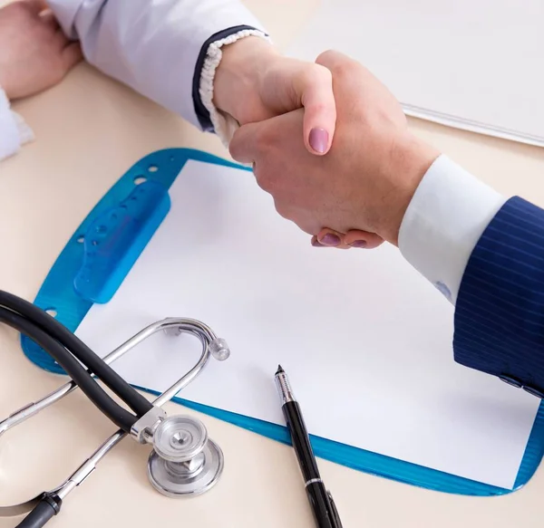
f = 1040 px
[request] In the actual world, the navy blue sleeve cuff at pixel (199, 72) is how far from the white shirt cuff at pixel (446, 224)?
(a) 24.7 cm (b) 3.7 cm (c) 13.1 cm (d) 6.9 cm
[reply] a
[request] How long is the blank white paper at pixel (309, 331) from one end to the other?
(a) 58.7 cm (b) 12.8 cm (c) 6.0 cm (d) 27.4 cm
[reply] d
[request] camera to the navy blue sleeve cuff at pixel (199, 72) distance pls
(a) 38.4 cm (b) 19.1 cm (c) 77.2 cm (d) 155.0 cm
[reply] c
